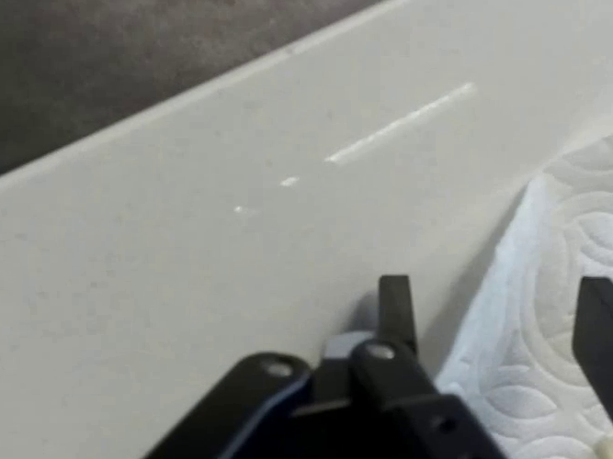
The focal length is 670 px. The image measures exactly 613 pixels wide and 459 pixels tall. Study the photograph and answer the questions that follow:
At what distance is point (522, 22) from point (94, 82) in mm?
824

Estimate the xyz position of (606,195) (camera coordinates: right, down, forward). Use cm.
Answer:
(8.8, -1.0, 19.1)

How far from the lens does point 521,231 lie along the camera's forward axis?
179 millimetres

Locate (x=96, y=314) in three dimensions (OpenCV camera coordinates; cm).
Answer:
(-4.5, 1.8, 14.8)

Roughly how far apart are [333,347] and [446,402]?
56 mm

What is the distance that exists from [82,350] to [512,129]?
0.398 feet

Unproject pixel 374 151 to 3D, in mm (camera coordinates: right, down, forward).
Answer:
(17, -20, 168)

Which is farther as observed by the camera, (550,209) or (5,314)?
(550,209)

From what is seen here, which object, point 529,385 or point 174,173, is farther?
point 529,385

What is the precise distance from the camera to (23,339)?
144 millimetres

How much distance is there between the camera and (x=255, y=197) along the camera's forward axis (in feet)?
0.520

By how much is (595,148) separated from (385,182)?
6.7cm

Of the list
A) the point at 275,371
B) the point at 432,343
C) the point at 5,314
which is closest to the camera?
the point at 275,371

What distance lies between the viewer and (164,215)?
0.152 m

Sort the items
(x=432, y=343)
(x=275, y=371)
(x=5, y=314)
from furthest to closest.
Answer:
(x=432, y=343) → (x=5, y=314) → (x=275, y=371)

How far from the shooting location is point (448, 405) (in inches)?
3.95

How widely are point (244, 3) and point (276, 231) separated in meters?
0.882

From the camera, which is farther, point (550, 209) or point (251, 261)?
point (550, 209)

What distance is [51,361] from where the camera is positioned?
0.146 m

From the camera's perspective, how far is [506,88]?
18.0cm

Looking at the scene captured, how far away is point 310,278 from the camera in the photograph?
0.164 meters

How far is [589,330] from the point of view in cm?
16.0

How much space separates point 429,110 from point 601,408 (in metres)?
0.104
